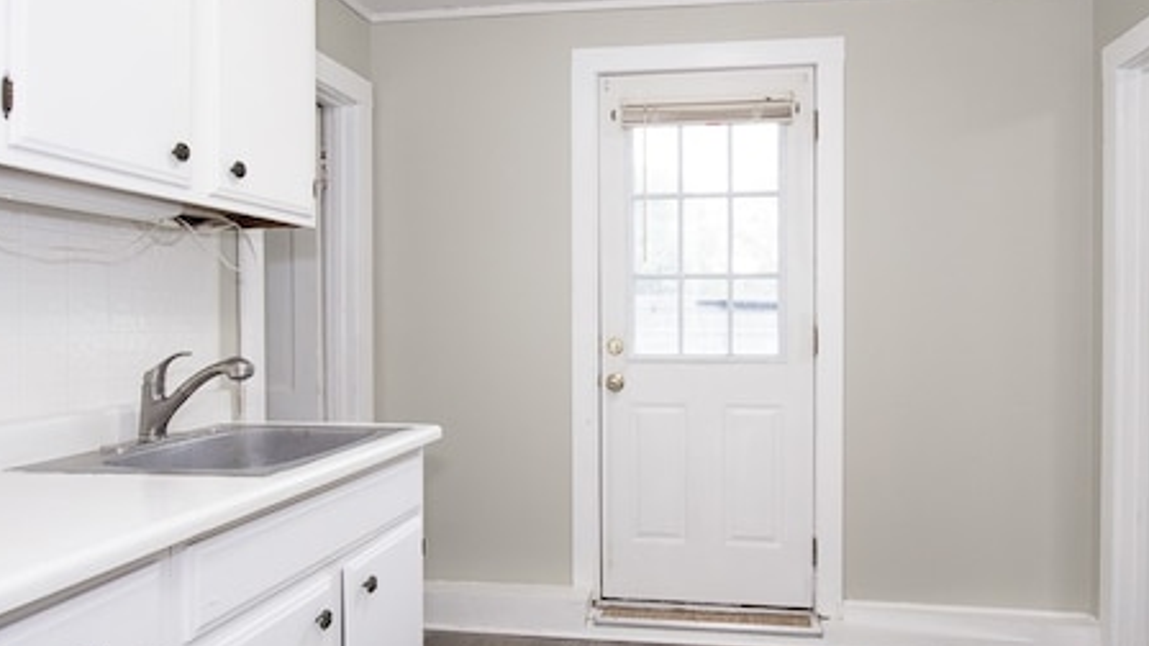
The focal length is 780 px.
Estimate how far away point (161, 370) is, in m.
1.769
